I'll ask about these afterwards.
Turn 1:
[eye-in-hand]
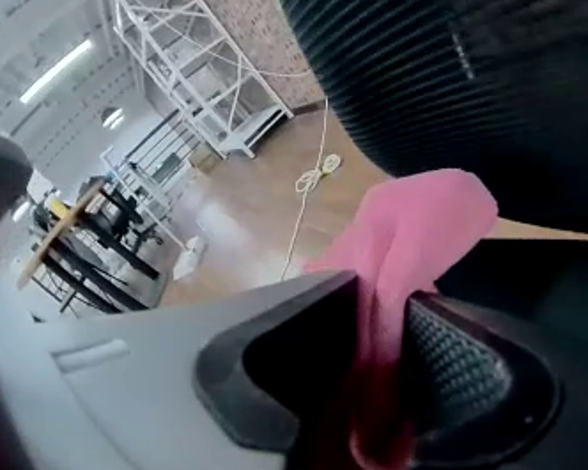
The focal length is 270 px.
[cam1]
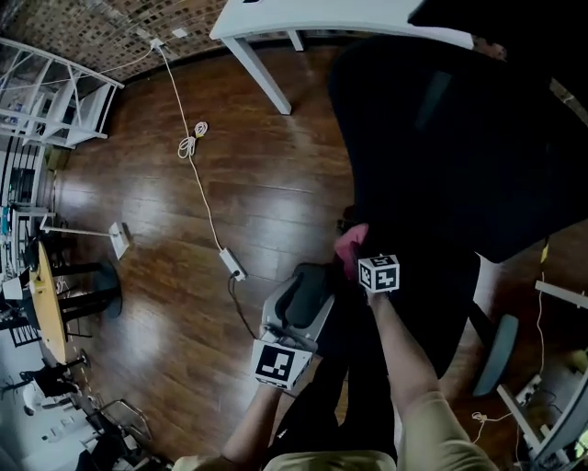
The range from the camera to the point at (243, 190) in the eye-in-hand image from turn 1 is 201 cm.
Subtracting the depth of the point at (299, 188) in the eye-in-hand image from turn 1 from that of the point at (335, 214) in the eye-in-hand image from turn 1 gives -33 cm.
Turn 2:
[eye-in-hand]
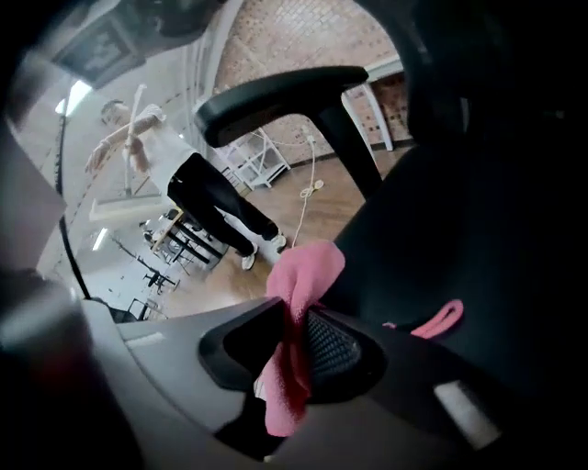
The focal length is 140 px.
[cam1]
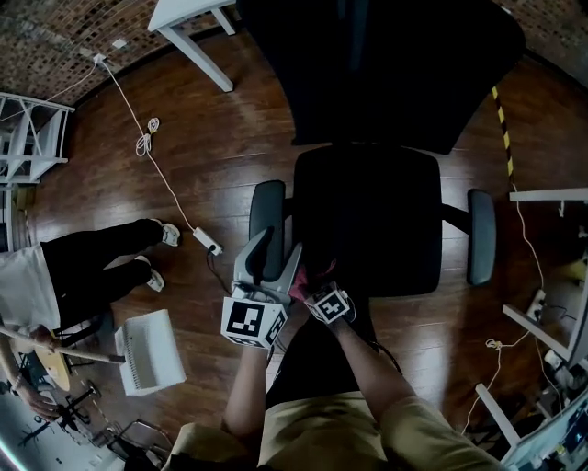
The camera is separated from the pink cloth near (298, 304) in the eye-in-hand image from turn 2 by 10 cm.
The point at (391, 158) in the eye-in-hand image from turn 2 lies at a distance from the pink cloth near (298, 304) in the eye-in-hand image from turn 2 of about 143 cm.
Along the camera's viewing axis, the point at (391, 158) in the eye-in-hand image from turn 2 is 100 cm out.
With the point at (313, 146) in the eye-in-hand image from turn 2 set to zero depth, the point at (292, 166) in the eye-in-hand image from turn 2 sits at 67 cm.
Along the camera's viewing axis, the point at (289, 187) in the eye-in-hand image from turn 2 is 184 cm out.
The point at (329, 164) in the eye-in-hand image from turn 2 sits 163 cm from the camera.
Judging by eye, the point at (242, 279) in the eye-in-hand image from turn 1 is 131 cm from the camera.
